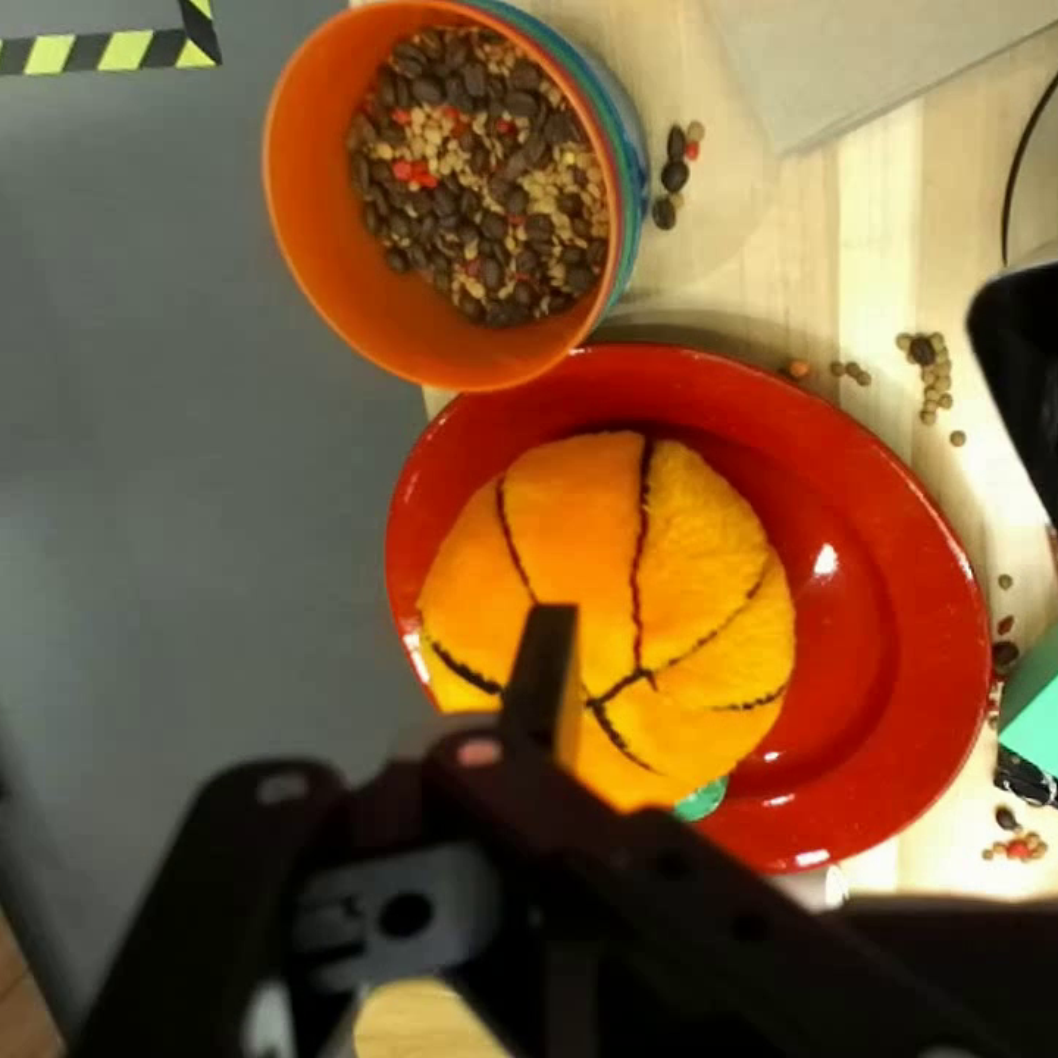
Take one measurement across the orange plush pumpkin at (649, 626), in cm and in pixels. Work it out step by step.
True size ≈ 13.2 cm
Edges: (457, 518), (780, 699)
Apparent size = sqrt((780 - 457)^2 + (699 - 518)^2) = 370 px
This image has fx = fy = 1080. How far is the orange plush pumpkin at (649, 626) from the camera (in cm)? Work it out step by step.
Distance from the camera = focal length * true size / apparent size = 1080 * 13.2 / 370 = 38.5 cm
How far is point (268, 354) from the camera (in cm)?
173.4
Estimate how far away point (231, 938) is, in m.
0.09
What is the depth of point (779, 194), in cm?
37.1
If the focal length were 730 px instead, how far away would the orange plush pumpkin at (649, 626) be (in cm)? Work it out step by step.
Distance from the camera = focal length * true size / apparent size = 730 * 13.2 / 370 = 26.0 cm
